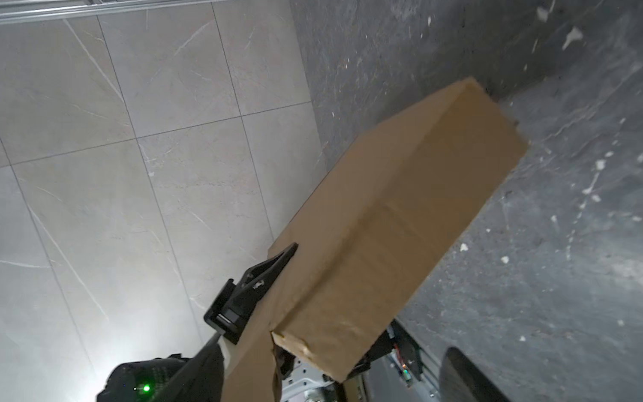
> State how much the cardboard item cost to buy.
Can't tell from the photo
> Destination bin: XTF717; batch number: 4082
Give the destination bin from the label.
XTF717
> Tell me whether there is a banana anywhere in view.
No, there is no banana in view.
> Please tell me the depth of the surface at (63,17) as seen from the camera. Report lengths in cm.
Its depth is about 64.7 centimetres.
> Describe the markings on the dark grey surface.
Scattered pale specks and scuffs
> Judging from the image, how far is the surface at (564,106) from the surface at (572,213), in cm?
It's about 6.7 centimetres.
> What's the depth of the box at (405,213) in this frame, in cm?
The camera is 15.0 centimetres from the box at (405,213).
